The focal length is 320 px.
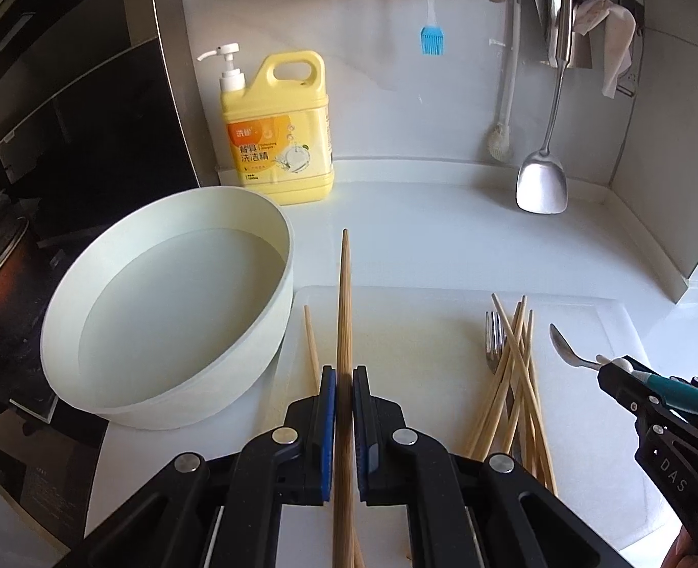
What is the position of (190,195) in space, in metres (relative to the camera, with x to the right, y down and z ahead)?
(-0.198, -0.113, 0.346)

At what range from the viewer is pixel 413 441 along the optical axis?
7.1 centimetres

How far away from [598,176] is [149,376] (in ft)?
2.47

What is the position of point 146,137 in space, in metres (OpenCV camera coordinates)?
(-0.295, -0.219, 0.354)

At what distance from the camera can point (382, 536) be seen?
0.15m

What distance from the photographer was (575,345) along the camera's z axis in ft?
0.81

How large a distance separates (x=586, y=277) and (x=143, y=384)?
515 mm

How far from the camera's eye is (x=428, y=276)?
0.33 metres

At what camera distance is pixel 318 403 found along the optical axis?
92 millimetres

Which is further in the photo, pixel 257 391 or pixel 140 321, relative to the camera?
pixel 140 321

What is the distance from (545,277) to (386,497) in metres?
0.36

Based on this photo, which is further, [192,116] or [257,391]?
[192,116]

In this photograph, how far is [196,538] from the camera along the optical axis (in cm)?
4.3

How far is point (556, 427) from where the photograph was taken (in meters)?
0.19

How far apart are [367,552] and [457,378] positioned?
0.15 metres

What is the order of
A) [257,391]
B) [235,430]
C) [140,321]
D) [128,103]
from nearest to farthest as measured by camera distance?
[235,430] → [257,391] → [140,321] → [128,103]

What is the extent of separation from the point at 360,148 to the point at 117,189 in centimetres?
41.9

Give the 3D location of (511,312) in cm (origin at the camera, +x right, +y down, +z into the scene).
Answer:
(16.1, 2.6, 28.0)

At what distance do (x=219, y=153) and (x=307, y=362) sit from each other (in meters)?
0.40

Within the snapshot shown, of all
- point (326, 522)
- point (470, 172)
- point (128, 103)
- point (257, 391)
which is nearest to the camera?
point (326, 522)

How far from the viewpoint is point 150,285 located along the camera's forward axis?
312mm

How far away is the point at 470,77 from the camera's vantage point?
14.35 inches
